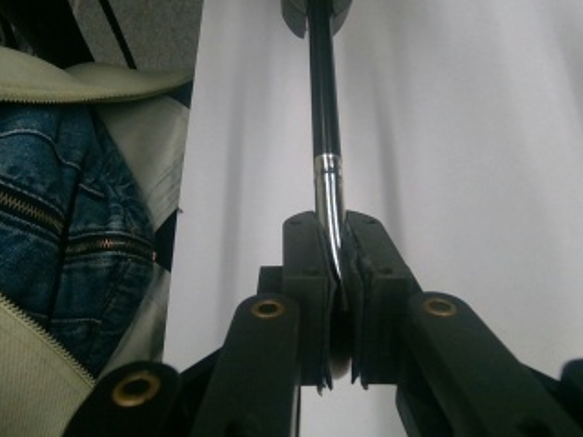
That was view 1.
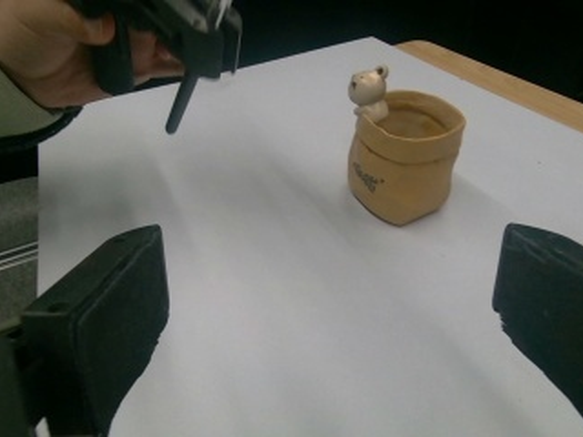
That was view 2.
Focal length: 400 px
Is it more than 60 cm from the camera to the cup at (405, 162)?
No
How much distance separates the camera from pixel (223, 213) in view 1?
21.5 cm
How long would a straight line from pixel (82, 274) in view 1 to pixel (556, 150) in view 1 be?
29.4 cm
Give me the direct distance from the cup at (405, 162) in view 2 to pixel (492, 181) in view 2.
12.1 cm
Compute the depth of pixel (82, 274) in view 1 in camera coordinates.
26.4 cm
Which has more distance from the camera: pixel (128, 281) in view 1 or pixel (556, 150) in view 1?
Pixel (128, 281) in view 1
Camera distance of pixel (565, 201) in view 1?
19.7 cm
